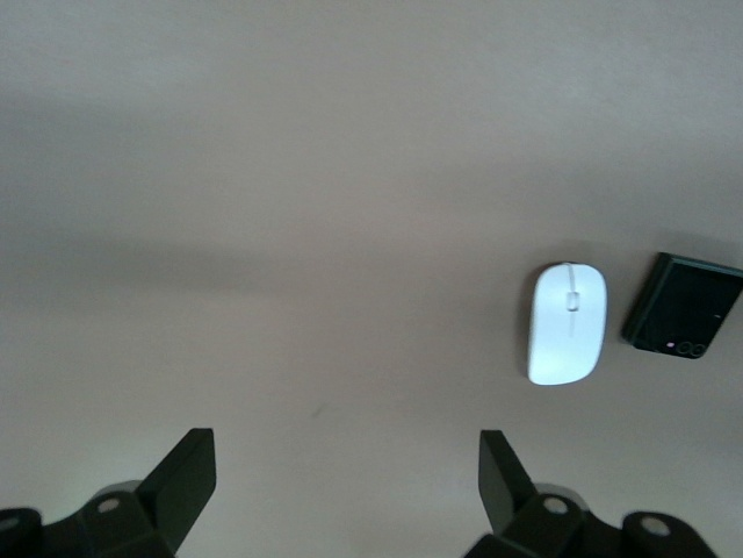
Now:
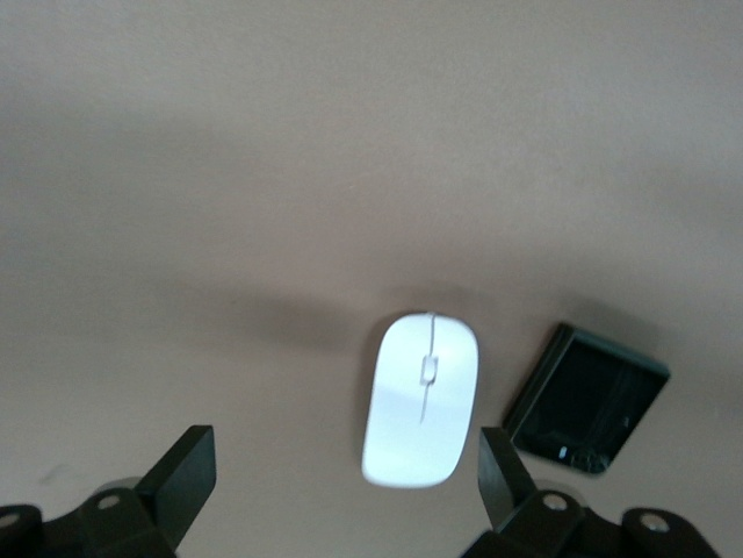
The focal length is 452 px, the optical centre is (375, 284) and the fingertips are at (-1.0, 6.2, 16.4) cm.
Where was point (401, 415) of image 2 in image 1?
[554, 335]
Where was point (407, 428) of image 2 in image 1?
[559, 343]
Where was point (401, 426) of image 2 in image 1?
[555, 342]
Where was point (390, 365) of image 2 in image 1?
[544, 302]
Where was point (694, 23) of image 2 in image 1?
out of view
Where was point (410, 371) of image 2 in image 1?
[559, 304]
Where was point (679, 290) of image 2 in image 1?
out of view
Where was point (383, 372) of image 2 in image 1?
[539, 308]
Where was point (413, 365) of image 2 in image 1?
[561, 300]
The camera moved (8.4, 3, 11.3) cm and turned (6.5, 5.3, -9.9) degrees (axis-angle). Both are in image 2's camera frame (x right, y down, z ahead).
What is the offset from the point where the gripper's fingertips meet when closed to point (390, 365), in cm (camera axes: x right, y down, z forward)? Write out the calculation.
Match in image 1: (544, 302)
Lens distortion: small
Without the rotation = (544, 302) rotated by (-6.5, -5.3, 9.9) degrees = (490, 377)
Parallax in x = 490 - 390 = 100 px
Pixels from centre = 490 - 375 = 115 px
Depth = (focal length * move right - pixels from centre * move ahead) / parallax = (452 * 8.4 - 115 * 11.3) / 100 = (3796.8 - 1299.5) / 100 = 2497.3 / 100 = 25.0 cm
Right of the camera = (x - centre x) * depth / focal length = (390 - 375) * 25.0 / 452 = 0.8 cm
Down from the camera = (y - centre y) * depth / focal length = (365 - 284) * 25.0 / 452 = 4.5 cm
From the fingertips = (right, down, depth) - fingertips = (0.8, 4.5, 25.0) - (-1.0, 6.2, 16.4) = (1.8, -1.7, 8.6) cm
Between the fingers? no
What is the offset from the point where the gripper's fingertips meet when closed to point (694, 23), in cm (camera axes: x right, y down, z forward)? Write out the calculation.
Match in image 1: out of view, so can't triangulate
Depth ≈ 22.3 cm
Right of the camera ≈ 15.9 cm
Down from the camera ≈ -13.0 cm
From the fingertips = (right, down, depth) - fingertips = (15.9, -13.0, 22.3) - (-1.0, 6.2, 16.4) = (16.9, -19.2, 5.9) cm
Between the fingers? no
